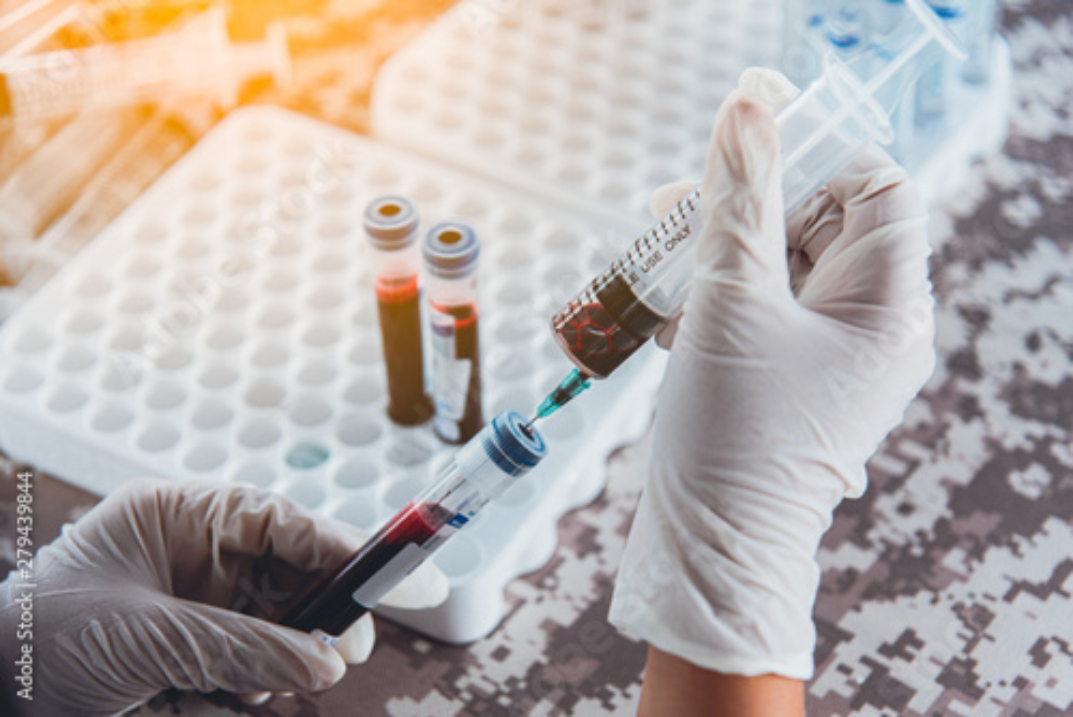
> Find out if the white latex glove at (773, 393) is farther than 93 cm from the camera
no
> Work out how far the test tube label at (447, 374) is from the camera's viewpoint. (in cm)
It's roughly 50.4 cm from the lens.
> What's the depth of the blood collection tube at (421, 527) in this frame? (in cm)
Roughly 43.5 cm.
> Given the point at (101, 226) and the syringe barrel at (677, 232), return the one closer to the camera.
The nearer one is the syringe barrel at (677, 232).
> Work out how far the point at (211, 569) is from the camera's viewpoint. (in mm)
About 467 mm from the camera.
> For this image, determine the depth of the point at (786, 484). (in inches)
It's 16.3 in away.
